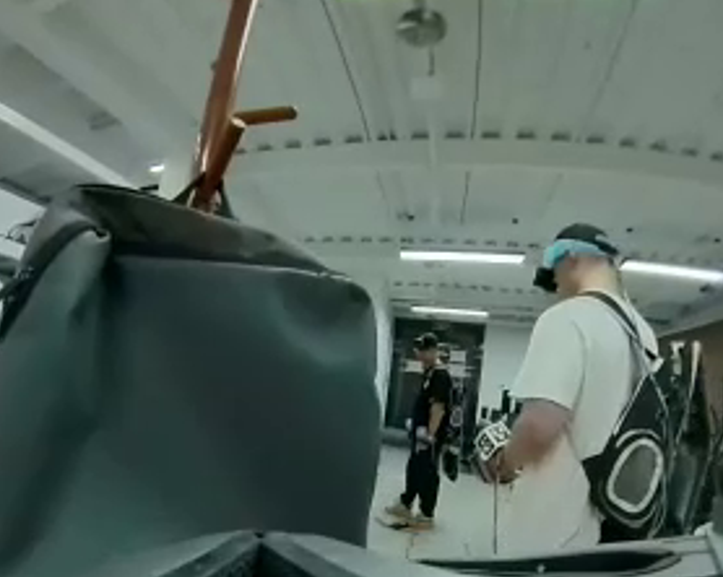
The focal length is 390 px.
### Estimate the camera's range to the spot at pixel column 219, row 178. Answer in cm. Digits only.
36.3

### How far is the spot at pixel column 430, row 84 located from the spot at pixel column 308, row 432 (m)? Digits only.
2.043

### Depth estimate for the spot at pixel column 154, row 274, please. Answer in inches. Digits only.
9.1

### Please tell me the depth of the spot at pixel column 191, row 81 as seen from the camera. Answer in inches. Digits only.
88.2

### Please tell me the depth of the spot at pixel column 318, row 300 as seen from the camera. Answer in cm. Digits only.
26.7

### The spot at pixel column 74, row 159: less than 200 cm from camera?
Yes

